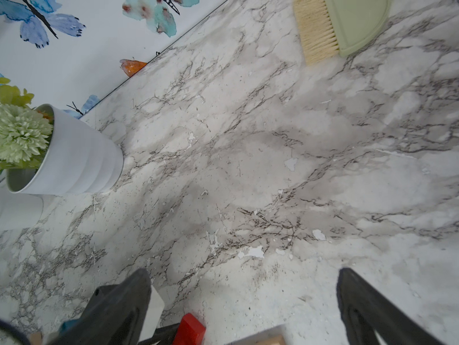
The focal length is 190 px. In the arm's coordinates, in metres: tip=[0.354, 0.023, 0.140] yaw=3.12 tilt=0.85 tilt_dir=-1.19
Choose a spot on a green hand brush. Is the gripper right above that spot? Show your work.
Green hand brush: pixel (339, 25)
Where the gripper would land: (288, 256)
Gap right in the picture ≈ 0.083 m
Gap up in the picture ≈ 0.254 m
Picture right, in the arm's axes = (cos(yaw), sin(yaw)) = (cos(3.12), sin(3.12)) = (-1.000, 0.022)
Picture up, in the arm's axes = (-sin(yaw), cos(yaw)) = (-0.022, -1.000)
Move = gap right × picture right + gap up × picture up = 0.083 × (-1.000, 0.022) + 0.254 × (-0.022, -1.000) = (-0.089, -0.252) m
Goal = tip + move = (0.354, 0.023) + (-0.089, -0.252) = (0.265, -0.229) m
Length of the move = √((-0.089)² + (-0.252)²) = 0.267 m
Lined up (within 0.02 m)? 0.267 ≥ 0.02, so no
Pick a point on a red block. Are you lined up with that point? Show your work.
Red block: pixel (190, 328)
Where the gripper would land: (288, 256)
Gap right in the picture ≈ -0.111 m
Gap up in the picture ≈ -0.074 m
Picture right, in the arm's axes = (cos(yaw), sin(yaw)) = (cos(3.12), sin(3.12)) = (-1.000, 0.022)
Picture up, in the arm's axes = (-sin(yaw), cos(yaw)) = (-0.022, -1.000)
Move = gap right × picture right + gap up × picture up = -0.111 × (-1.000, 0.022) + (-0.074) × (-0.022, -1.000) = (0.113, 0.072) m
Goal = tip + move = (0.354, 0.023) + (0.113, 0.072) = (0.467, 0.095) m
Length of the move = √(0.113² + 0.072²) = 0.134 m
Lined up (within 0.02 m)? 0.134 ≥ 0.02, so no
